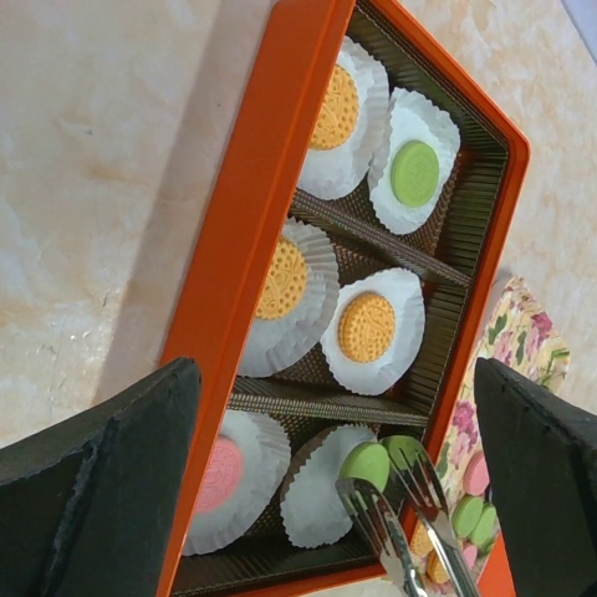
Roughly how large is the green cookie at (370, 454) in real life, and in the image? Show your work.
True size ≈ 2.7 cm
Edges: (363, 479), (375, 441)
Apparent size = sqrt((375 - 363)^2 + (479 - 441)^2) = 40 px
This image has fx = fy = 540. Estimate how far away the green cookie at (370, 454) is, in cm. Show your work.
Distance = focal length * true size / apparent size = 540 * 2.7 / 40 = 36.5 cm
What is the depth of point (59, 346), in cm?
24.3
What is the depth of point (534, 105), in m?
0.489
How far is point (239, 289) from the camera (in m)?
0.247
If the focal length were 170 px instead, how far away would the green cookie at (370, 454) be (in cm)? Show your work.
Distance = focal length * true size / apparent size = 170 * 2.7 / 40 = 11.5 cm
